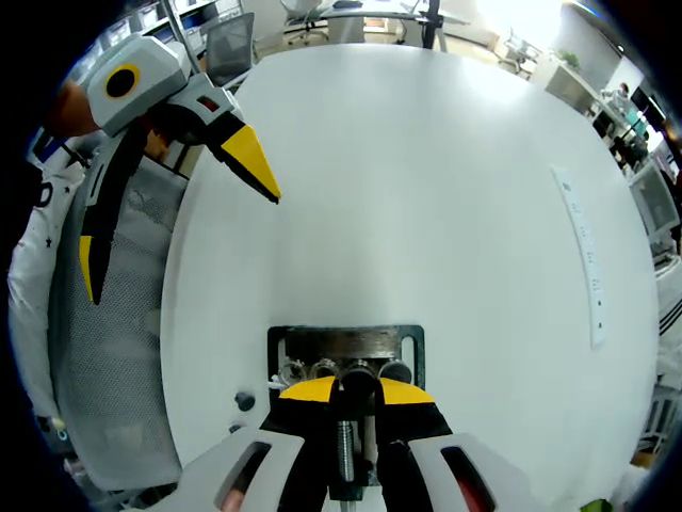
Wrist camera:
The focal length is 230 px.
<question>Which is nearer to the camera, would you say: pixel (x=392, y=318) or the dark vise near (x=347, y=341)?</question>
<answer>The dark vise near (x=347, y=341)</answer>
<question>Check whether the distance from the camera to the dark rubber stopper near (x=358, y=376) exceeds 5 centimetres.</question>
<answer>Yes</answer>
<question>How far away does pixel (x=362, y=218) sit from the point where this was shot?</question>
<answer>22.0 centimetres</answer>
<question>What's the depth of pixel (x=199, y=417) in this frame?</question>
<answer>17.0 centimetres</answer>
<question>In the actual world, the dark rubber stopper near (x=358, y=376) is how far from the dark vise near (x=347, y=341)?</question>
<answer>3.2 centimetres</answer>
